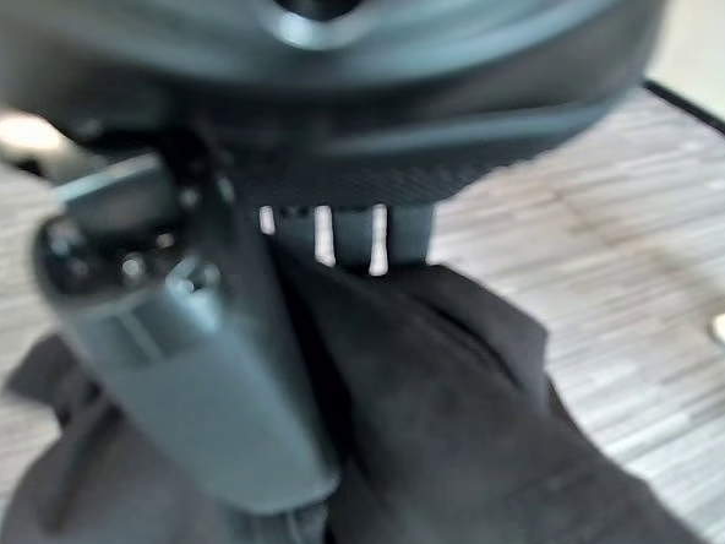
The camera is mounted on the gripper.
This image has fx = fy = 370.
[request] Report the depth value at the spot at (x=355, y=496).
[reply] Around 3.4 inches
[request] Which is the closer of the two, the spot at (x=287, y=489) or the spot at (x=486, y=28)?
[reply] The spot at (x=486, y=28)
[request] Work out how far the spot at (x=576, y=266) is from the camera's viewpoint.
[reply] Around 42.3 inches
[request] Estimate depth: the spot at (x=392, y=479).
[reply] Around 3.2 inches
